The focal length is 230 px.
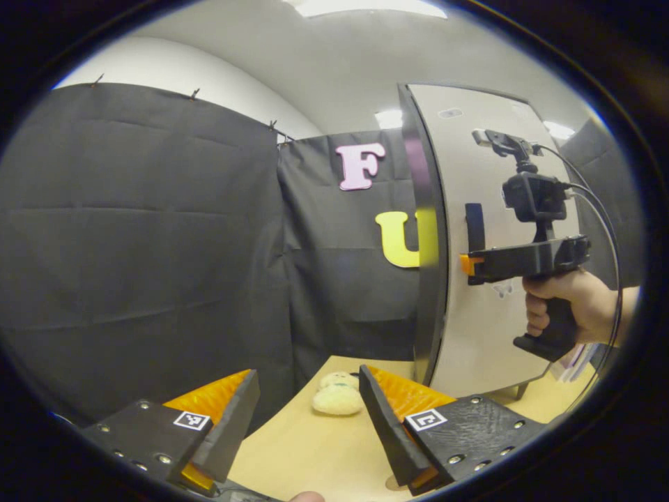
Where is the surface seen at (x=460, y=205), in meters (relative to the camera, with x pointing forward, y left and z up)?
(0.383, -0.251, 0.101)

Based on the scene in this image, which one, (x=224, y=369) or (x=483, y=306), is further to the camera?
(x=224, y=369)

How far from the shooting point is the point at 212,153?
850 millimetres

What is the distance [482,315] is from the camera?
0.38m

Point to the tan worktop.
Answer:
[305, 460]

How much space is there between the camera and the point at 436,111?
38.0 cm

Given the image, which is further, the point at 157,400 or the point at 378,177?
the point at 378,177

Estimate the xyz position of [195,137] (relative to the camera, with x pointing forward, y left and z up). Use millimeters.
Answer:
(749, 611, 603)

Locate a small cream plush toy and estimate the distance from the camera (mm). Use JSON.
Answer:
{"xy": [336, 401], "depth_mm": 522}

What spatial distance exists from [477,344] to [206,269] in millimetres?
956

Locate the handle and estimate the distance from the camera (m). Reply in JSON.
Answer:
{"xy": [474, 226], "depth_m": 0.357}

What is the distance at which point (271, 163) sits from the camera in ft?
4.30

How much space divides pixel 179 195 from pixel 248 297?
0.62m

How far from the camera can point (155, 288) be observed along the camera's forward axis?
57.9 cm

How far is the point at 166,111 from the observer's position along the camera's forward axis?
57.2cm

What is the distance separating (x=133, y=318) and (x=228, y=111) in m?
1.27

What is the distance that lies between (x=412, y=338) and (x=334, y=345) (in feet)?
1.47

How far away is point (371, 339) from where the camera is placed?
114.9cm

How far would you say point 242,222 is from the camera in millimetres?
1025

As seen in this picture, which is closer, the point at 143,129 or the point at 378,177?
the point at 143,129
